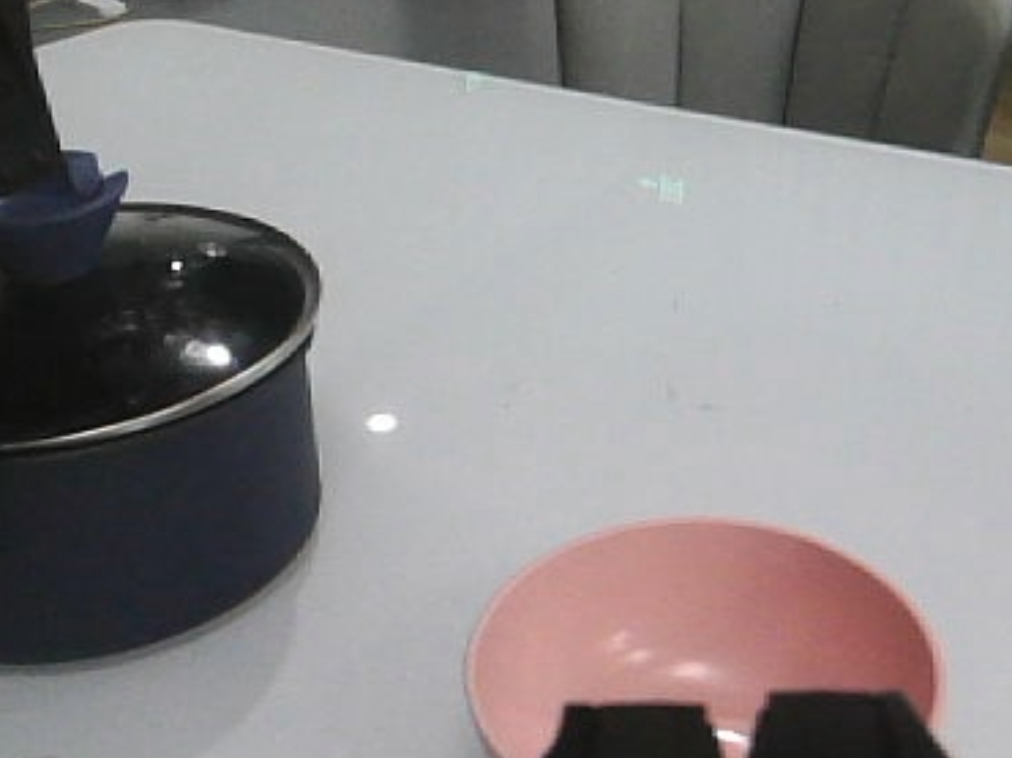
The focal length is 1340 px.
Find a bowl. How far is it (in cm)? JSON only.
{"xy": [716, 614], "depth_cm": 44.0}
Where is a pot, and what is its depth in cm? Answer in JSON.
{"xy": [77, 464], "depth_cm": 40.3}
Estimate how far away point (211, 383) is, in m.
0.432
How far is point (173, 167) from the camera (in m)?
0.844
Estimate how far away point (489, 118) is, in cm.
95.2
